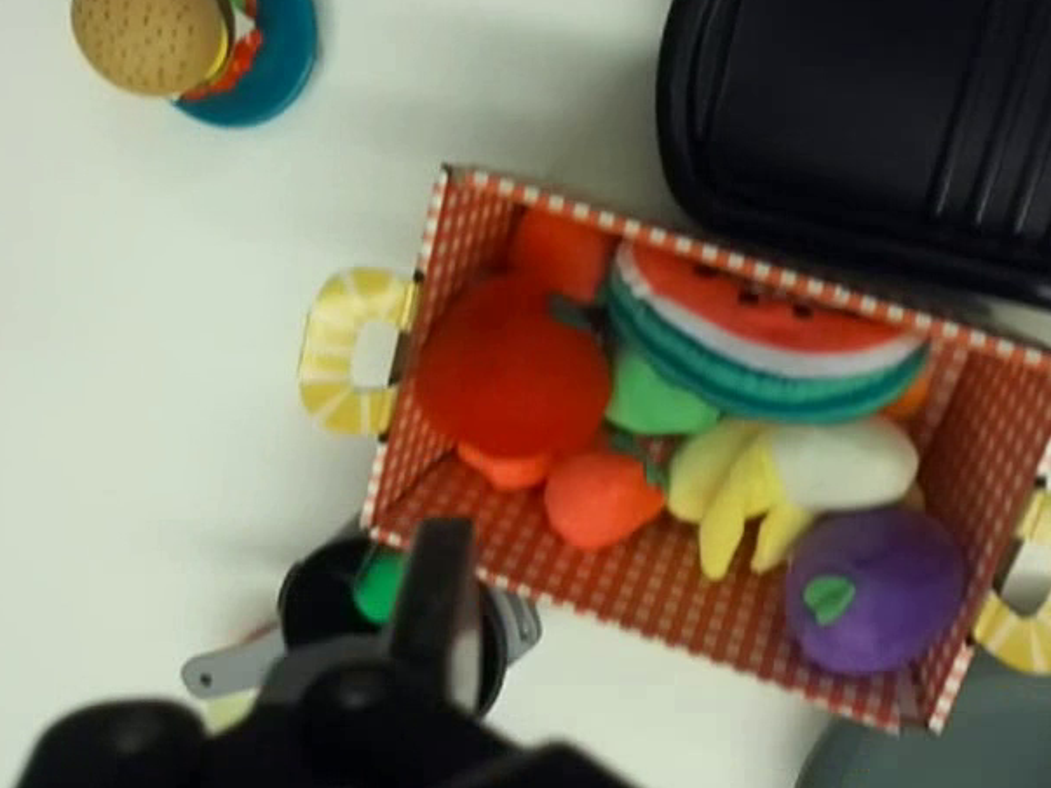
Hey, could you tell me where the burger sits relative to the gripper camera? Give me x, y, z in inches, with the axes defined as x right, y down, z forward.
(-7.0, -6.4, 21.7)
